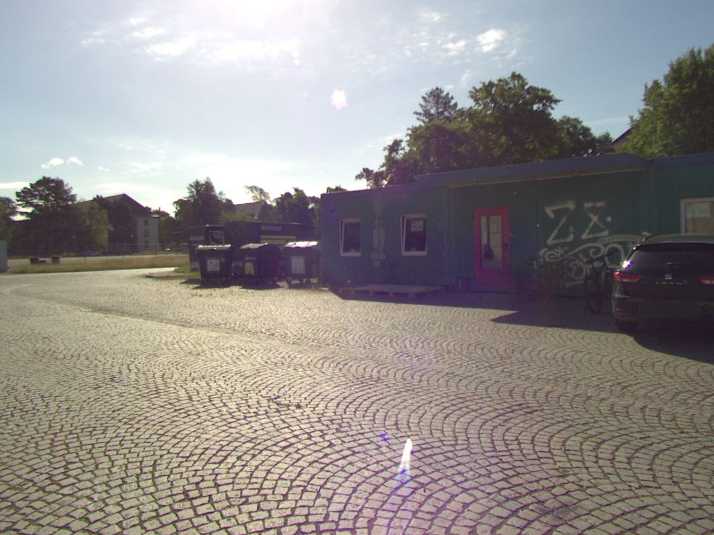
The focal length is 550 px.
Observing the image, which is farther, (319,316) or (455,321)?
(319,316)

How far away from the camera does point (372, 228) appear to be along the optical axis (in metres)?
16.9

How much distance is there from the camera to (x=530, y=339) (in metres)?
8.16

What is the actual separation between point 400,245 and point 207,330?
24.5ft

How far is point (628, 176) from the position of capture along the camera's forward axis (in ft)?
40.1

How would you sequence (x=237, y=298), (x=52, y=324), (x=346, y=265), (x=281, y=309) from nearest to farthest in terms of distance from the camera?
(x=52, y=324), (x=281, y=309), (x=237, y=298), (x=346, y=265)

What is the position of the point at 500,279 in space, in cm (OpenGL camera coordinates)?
(367, -29, -1430)

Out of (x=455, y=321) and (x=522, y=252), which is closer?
(x=455, y=321)

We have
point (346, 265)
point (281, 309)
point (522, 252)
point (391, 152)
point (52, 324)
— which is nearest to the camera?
point (52, 324)

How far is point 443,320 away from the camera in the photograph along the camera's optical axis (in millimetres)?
10309

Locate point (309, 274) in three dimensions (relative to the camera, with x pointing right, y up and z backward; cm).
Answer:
(-165, -24, -1921)

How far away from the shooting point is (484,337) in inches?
339

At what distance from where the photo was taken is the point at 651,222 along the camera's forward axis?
39.5 ft

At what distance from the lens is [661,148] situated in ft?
106

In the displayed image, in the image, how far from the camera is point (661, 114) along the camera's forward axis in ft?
108

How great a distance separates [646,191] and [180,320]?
34.1 ft

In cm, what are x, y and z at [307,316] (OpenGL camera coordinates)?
(-105, -99, -1164)

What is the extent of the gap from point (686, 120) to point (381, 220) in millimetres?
26340

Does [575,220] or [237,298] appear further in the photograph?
[237,298]

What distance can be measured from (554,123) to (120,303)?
34013mm

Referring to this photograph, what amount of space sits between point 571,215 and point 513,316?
3.89m

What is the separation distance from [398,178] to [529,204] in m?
25.0

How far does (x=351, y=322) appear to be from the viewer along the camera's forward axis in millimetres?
10350
